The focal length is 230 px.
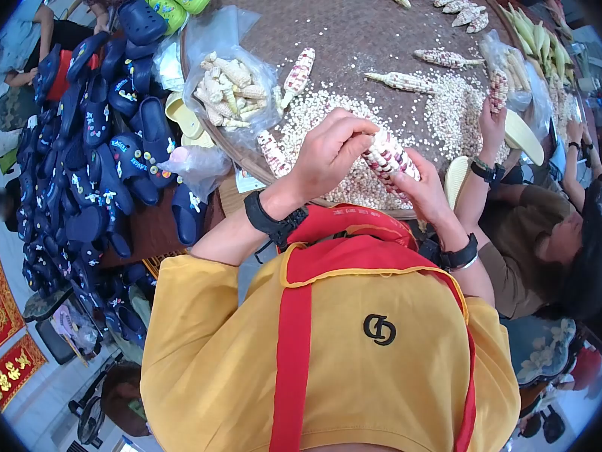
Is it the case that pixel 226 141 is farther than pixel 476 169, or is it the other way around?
pixel 226 141

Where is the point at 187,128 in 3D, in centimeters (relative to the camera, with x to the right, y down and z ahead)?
(-33.6, -28.8, 57.8)

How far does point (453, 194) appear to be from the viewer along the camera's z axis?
0.518m

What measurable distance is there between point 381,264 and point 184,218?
62.7 cm

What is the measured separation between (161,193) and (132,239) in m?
0.251

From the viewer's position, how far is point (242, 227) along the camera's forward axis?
0.939 feet

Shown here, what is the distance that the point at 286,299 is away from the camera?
17.9 cm

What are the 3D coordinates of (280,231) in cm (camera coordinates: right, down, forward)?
(-2.9, 0.8, 32.6)

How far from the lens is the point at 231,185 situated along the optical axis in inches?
26.32

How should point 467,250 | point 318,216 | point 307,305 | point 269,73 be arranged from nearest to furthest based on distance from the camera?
point 307,305, point 467,250, point 318,216, point 269,73

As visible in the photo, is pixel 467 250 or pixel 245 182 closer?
pixel 467 250

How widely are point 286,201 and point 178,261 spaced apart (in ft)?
0.539

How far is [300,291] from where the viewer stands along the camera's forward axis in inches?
7.11

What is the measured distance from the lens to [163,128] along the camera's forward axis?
547 millimetres

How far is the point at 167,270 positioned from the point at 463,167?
0.674 meters

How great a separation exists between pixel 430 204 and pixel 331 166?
139 millimetres

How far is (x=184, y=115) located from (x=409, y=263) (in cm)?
71.0

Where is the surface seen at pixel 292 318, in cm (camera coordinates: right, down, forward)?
(-0.6, 7.0, 16.4)

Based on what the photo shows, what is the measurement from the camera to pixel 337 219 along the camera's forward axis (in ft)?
1.297

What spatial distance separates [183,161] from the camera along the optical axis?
15.78 inches

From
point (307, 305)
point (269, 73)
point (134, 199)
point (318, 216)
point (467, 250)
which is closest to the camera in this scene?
point (307, 305)

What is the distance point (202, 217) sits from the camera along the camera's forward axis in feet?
2.162
